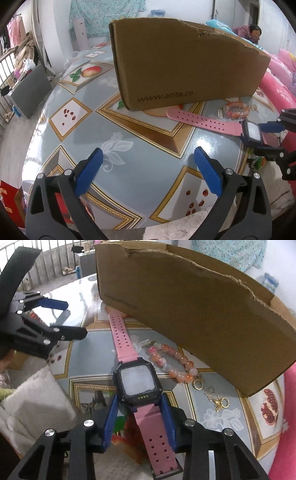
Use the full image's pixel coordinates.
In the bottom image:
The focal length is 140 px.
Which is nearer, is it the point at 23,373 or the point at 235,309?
the point at 235,309

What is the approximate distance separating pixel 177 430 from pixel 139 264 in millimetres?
158

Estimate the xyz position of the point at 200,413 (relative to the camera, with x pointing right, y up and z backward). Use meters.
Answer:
(0.056, -0.055, -0.127)

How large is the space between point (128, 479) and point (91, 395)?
9.1 cm

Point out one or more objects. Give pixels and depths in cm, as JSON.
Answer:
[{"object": "pink-strapped watch", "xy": [137, 383], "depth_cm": 12.5}, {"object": "cardboard box", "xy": [194, 309], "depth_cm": 12.0}]

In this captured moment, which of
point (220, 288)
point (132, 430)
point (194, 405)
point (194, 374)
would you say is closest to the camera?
point (220, 288)

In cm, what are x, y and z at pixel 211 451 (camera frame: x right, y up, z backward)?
(6.7, -9.2, -10.2)

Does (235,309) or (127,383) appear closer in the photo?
(235,309)

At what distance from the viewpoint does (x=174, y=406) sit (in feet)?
0.427

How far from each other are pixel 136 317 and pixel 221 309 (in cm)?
12.3

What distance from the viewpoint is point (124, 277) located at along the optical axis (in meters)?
0.149

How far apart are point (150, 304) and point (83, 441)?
0.504 feet

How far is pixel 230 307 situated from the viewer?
9.4 cm

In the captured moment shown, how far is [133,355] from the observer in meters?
0.154

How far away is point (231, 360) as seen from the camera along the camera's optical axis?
0.126m

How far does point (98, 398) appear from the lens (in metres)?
0.124

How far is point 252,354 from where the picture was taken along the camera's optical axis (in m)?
0.103

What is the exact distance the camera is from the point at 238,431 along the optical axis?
4.55 inches
